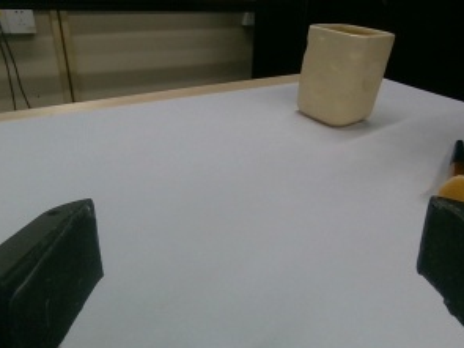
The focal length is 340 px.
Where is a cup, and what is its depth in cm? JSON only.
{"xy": [348, 51], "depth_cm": 37.6}
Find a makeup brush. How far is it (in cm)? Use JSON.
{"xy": [460, 189], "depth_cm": 28.2}
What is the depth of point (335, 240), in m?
0.246
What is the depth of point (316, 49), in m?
0.401
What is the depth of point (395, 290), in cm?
20.9
